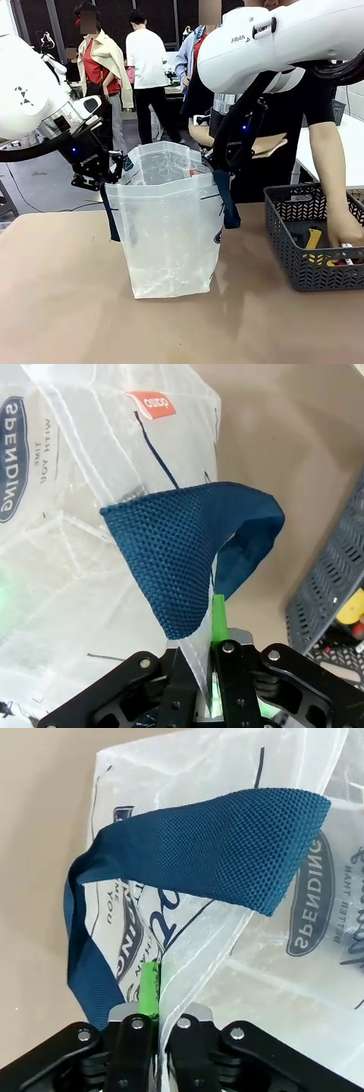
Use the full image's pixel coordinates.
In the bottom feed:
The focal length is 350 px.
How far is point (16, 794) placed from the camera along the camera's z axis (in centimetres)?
30.1

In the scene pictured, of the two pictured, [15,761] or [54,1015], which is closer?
[15,761]

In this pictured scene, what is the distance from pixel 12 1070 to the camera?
0.273 feet

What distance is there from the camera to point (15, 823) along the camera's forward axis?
30.9 centimetres

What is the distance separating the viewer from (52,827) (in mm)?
328

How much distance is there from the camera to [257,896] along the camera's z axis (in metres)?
0.10

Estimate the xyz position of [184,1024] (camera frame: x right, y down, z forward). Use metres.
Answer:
(0.001, 0.038, 0.111)

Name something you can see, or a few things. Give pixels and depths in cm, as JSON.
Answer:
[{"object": "blue handles", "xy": [196, 852], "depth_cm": 11.7}]

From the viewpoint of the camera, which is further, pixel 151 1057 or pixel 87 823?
pixel 87 823

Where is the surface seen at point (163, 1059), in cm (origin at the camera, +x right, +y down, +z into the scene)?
(-0.6, 4.8, 10.3)

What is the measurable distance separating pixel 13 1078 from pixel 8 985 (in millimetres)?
309

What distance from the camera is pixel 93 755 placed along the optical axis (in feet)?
1.07

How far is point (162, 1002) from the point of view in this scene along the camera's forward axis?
0.394 ft

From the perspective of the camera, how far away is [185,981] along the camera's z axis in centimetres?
12.0

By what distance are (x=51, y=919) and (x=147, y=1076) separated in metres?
0.30

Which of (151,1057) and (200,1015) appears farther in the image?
(200,1015)

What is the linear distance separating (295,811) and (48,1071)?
0.341 feet

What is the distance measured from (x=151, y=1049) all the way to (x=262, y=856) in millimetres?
66
